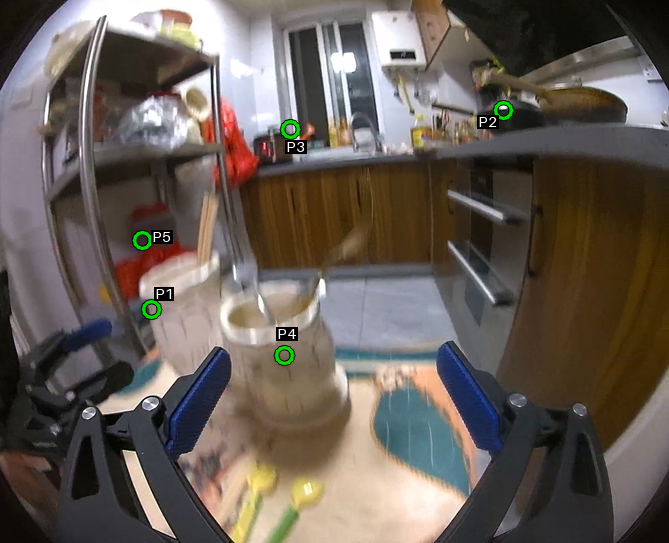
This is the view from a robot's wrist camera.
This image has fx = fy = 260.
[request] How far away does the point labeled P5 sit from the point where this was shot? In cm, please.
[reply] 72.2
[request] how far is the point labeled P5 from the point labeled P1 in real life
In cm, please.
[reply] 78.1
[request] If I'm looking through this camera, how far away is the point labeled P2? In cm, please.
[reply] 65.5
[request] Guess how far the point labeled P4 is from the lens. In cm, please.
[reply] 16.9
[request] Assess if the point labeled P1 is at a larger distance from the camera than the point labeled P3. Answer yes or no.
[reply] no
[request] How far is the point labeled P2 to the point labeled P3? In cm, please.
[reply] 174.2
